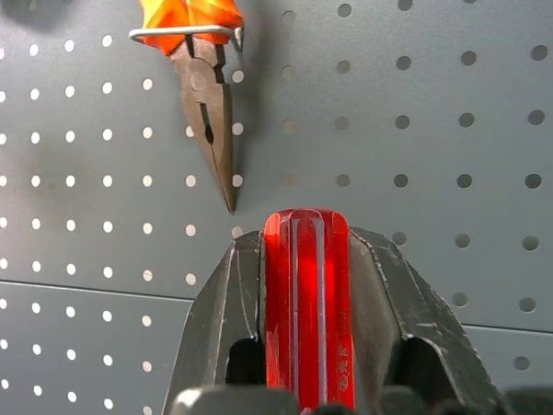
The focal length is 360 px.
Query: Is it the case that the pliers at pixel (205, 81) is closer to the camera than the spot at (40, 10)? Write 1 for yes and 0 for no.
Result: 1
Query: Is it the case that the spot at (82, 335) is closer to the camera than the spot at (305, 302)? Write 1 for yes and 0 for no.
Result: 0
Query: Is it the case that the spot at (329, 50) is closer to the camera than the spot at (333, 258)? Write 1 for yes and 0 for no.
Result: 0
